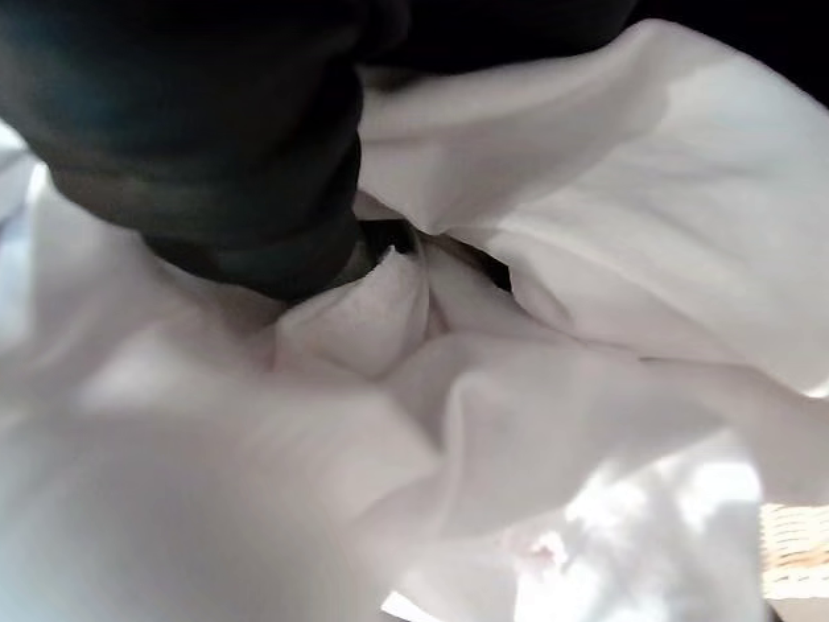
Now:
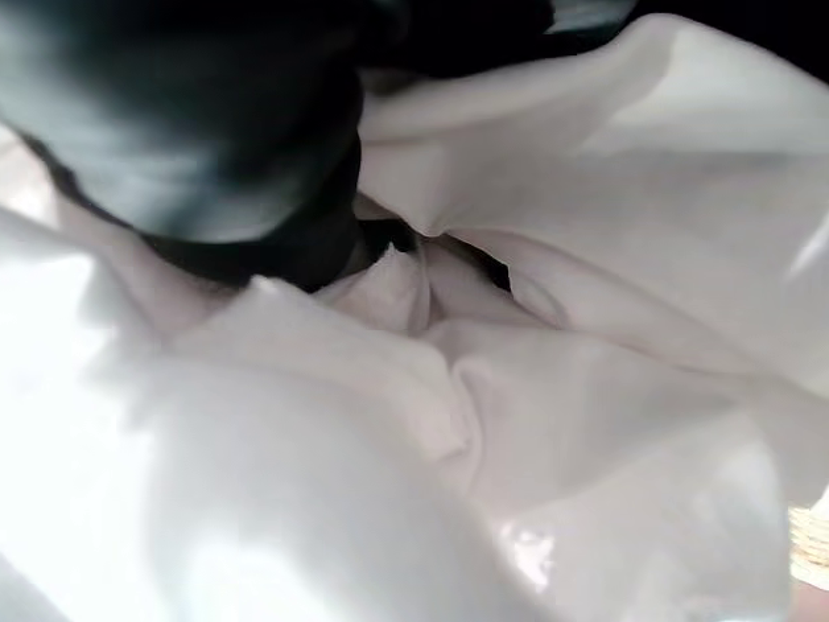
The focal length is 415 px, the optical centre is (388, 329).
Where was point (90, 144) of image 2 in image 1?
moved
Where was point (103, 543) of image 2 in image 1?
out of view
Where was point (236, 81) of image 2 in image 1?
on the gripper
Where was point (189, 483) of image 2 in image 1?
out of view
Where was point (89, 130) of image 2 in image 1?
moved
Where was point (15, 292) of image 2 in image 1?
out of view
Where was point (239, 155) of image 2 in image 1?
on the gripper
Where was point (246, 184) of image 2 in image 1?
on the gripper
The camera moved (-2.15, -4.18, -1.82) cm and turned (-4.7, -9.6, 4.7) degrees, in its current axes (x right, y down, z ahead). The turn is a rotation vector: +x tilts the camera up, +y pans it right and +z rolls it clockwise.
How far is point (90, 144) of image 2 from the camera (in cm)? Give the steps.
In image 1: it moved, so can't triangulate
Estimated depth ≈ 6.3 cm
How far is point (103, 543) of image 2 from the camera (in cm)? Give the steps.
In image 1: out of view, so can't triangulate
Estimated depth ≈ 6.9 cm
